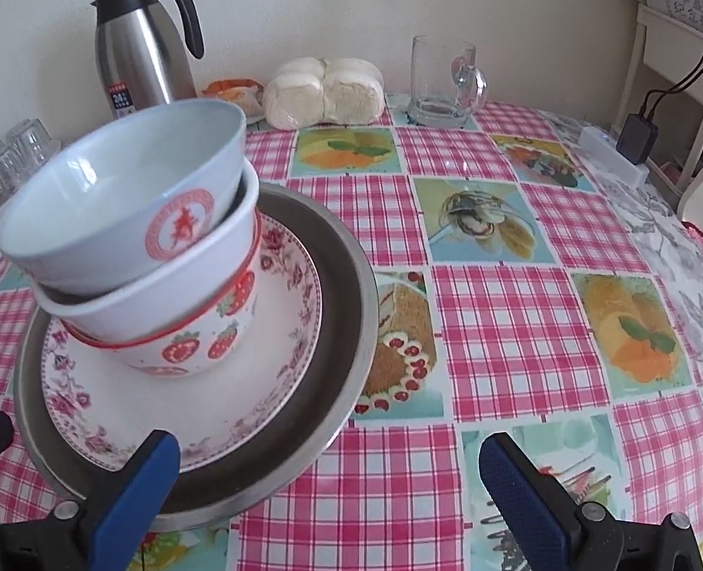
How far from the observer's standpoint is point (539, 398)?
0.203m

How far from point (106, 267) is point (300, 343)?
4.27 inches

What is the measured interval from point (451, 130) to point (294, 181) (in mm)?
229

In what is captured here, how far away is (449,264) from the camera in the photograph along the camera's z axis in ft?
0.903

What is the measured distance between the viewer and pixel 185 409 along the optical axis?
0.168 metres

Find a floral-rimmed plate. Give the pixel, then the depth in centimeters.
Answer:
(285, 337), 19.4 centimeters

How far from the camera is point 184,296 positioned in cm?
12.3

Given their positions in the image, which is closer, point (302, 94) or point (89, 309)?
point (89, 309)

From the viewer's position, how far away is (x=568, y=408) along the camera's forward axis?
0.197 meters

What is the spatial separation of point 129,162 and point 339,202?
0.201 metres

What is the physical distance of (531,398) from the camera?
0.203 metres

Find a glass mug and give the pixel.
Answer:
(444, 84)

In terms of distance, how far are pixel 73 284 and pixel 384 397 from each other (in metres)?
0.174

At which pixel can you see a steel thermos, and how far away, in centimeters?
(144, 54), 33.6 centimeters

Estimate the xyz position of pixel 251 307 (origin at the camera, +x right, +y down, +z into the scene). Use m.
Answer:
(-0.049, 0.010, 0.175)

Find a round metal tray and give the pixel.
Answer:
[350, 290]

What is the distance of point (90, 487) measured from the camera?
0.381 feet

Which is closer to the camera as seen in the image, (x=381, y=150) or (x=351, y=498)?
(x=351, y=498)

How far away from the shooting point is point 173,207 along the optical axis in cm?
9.5

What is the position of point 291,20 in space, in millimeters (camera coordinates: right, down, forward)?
(-84, -420, 450)

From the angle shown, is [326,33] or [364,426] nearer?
[364,426]

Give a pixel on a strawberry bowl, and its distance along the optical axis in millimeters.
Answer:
(208, 349), 154 millimeters

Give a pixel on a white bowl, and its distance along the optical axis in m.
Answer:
(179,296), 0.121 m
